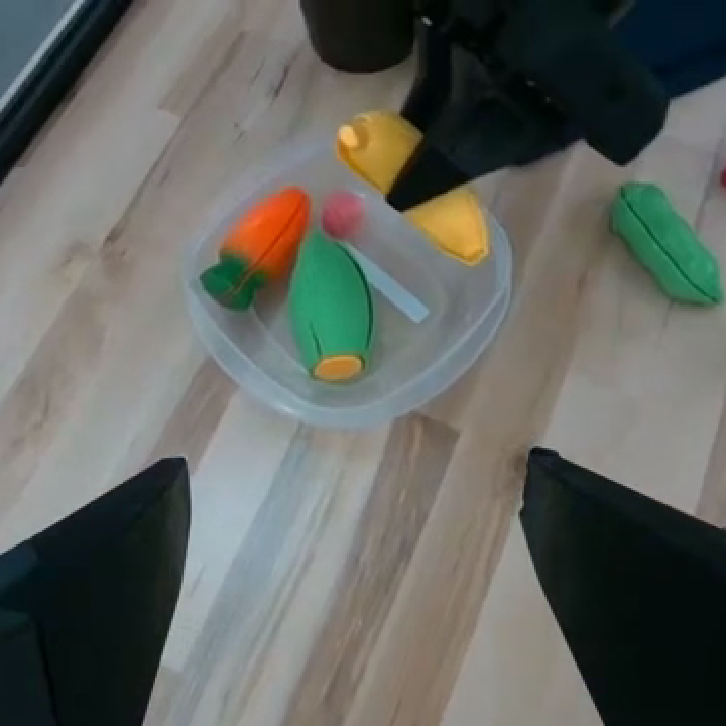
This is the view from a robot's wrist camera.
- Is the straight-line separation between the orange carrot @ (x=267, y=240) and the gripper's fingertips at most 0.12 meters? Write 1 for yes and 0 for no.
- 0
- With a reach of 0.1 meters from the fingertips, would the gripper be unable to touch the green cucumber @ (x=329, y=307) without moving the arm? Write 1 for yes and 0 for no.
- 1
